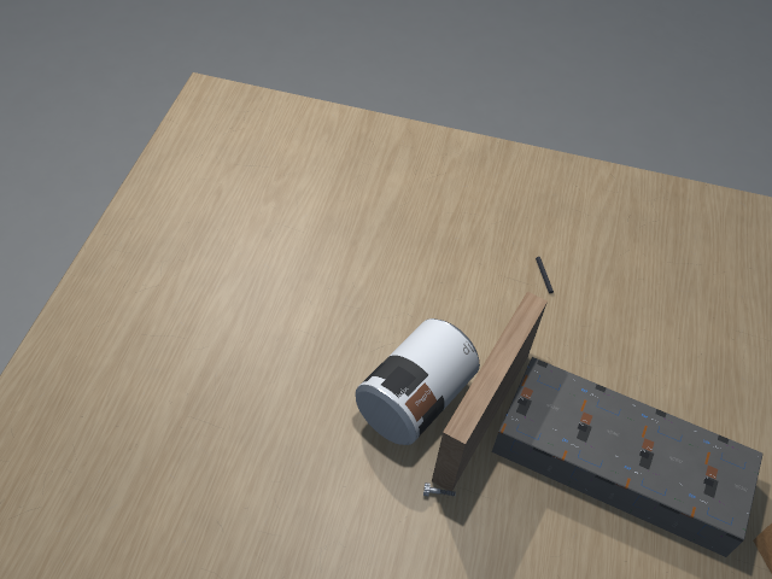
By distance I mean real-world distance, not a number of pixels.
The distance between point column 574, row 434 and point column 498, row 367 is 4 in.
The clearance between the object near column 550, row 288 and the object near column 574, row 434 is 5 in.
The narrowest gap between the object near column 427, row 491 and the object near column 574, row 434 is 2 in.
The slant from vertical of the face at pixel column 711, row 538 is 0°.
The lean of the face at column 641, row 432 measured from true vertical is 90°.
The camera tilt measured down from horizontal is 52°.
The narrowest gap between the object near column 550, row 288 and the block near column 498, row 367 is 3 in.
